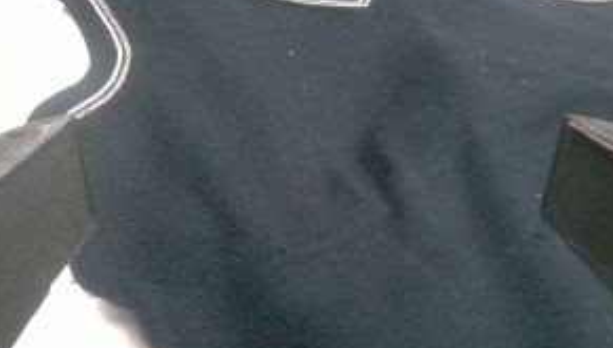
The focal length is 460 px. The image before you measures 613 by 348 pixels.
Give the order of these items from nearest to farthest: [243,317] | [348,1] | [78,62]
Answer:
[243,317] → [78,62] → [348,1]

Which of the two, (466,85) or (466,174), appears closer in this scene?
(466,174)

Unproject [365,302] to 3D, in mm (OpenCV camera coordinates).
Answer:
(19, 41, 149)

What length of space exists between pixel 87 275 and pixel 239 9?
214 mm

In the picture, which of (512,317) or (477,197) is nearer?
(512,317)

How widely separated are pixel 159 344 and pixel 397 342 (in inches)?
2.77

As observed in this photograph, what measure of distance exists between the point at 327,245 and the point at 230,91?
0.101 metres

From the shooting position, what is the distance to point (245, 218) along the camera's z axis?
167mm

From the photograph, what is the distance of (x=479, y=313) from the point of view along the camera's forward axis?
0.153m

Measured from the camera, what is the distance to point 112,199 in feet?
0.541

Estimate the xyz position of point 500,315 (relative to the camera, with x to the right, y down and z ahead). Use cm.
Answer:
(6.4, 4.7, 15.4)

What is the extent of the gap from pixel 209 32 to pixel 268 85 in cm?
6.3

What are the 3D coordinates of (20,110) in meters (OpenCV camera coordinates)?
(-0.132, -0.029, 0.206)

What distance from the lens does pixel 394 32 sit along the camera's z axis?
0.307m

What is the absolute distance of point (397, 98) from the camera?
24.5 cm

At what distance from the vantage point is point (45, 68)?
0.232 m

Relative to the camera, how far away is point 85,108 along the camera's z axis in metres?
0.193

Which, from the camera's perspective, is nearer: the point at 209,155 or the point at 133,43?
the point at 209,155

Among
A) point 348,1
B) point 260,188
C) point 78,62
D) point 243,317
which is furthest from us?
point 348,1

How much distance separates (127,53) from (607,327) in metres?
0.240

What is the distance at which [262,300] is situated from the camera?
5.62 inches

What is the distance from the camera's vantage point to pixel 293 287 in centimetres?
14.8

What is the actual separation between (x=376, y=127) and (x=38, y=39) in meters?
0.196
